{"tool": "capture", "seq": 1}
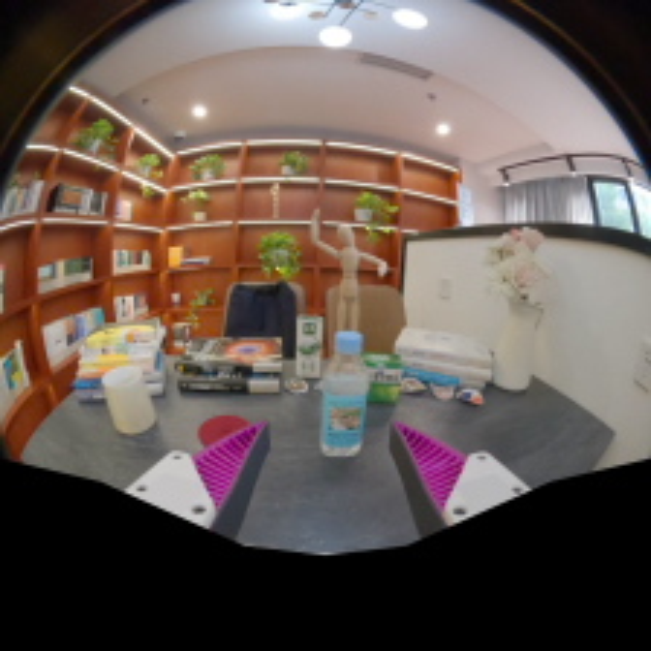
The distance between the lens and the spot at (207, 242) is 7 ft.
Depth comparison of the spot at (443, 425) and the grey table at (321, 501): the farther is the spot at (443, 425).
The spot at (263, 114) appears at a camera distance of 6 ft.
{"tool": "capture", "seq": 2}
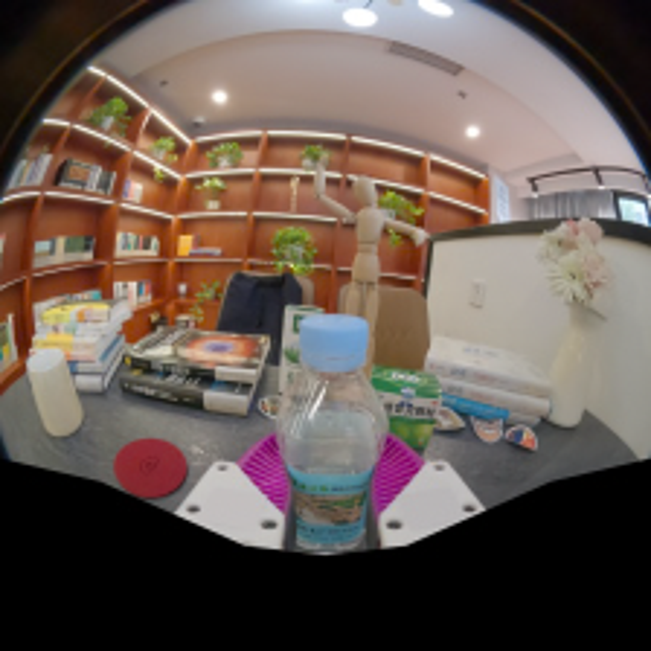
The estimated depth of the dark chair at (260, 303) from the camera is 3 ft.
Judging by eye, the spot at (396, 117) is 5 ft from the camera.
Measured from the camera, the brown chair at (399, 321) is 3 ft away.
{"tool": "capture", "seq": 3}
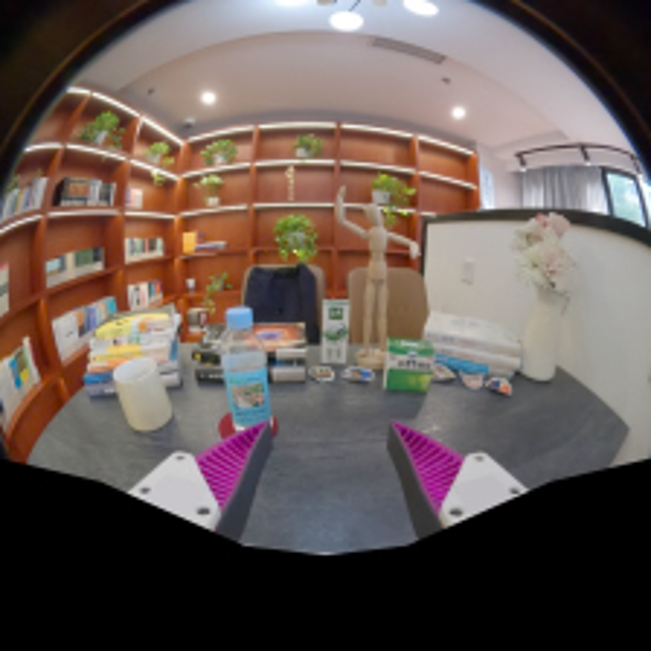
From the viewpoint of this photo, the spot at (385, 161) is 7 ft away.
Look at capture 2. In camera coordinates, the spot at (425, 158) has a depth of 6 ft.
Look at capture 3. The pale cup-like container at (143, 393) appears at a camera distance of 1 ft.
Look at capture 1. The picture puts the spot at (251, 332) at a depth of 4 ft.
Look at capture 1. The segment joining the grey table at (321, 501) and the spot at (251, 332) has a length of 3 ft.
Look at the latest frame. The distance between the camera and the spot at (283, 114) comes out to 6 ft.
